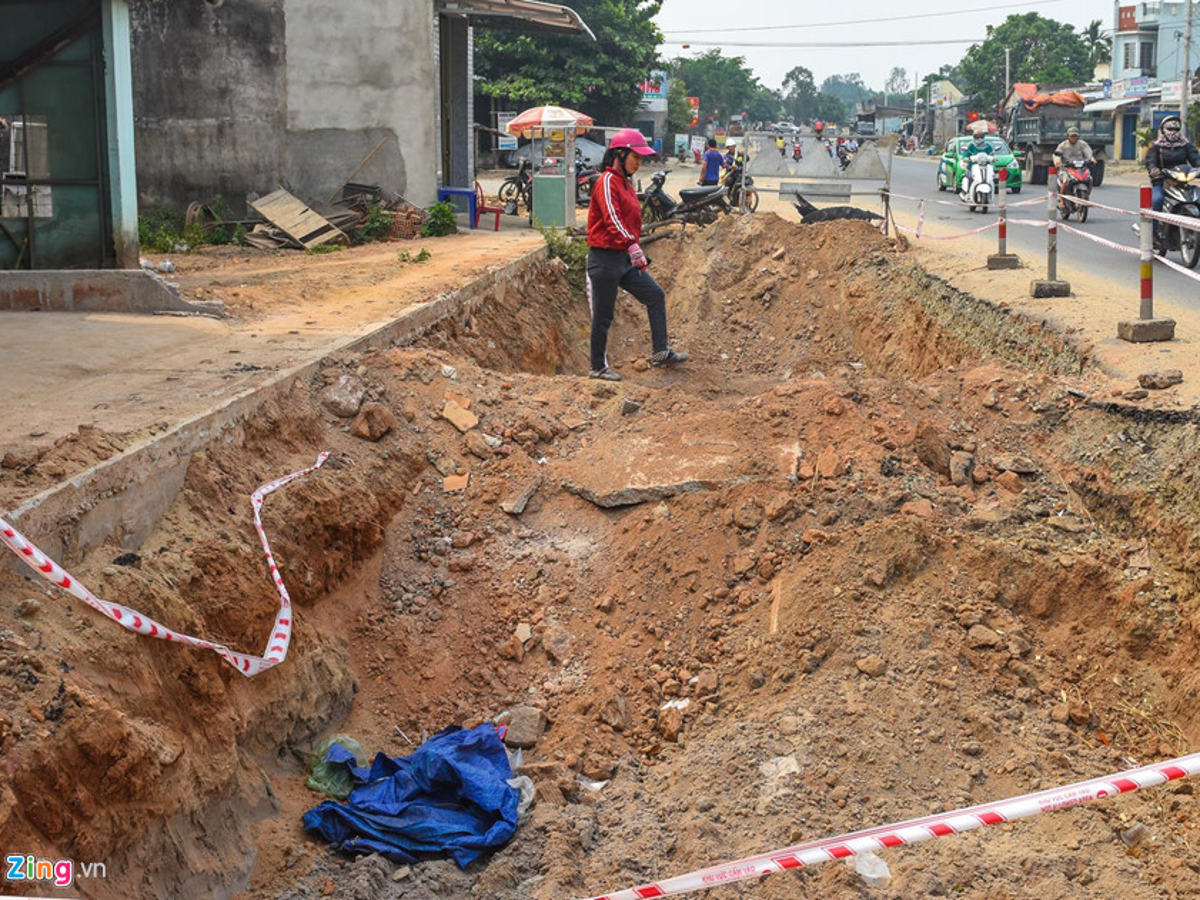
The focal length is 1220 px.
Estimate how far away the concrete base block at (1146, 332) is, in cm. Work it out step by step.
Endpoints: (1117, 331), (1174, 330)
Real size ≈ 39.0 cm
Size in the image = √((1174 − 1117)² + (331 − 330)²) = 57 px
Distance from the camera = focal length × real size ÷ size in the image = 1220 × 39.0 ÷ 57 = 834.7 cm
